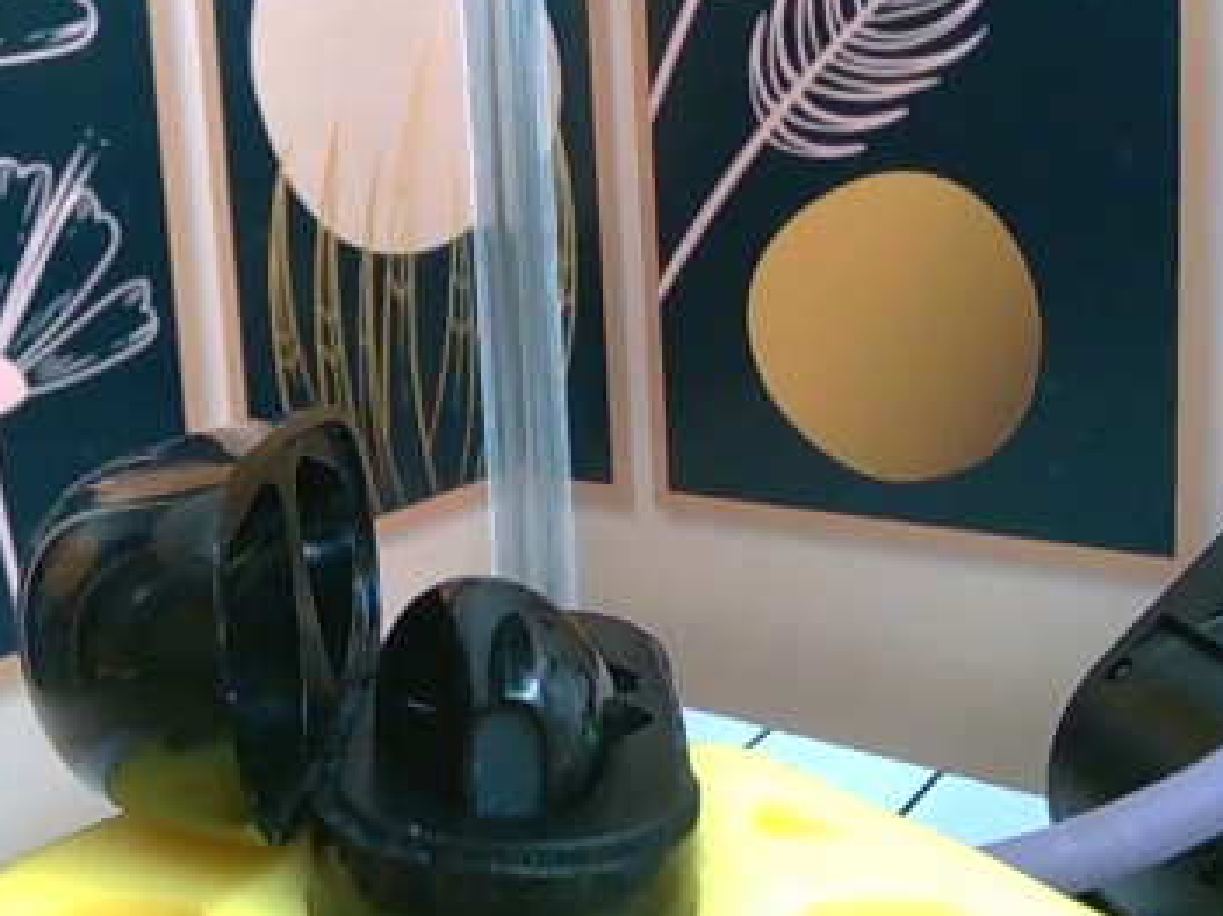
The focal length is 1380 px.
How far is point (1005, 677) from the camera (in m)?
0.777
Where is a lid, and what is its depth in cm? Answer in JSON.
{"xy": [200, 593], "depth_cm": 6.9}
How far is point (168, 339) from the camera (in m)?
0.736
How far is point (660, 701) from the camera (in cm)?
8.1
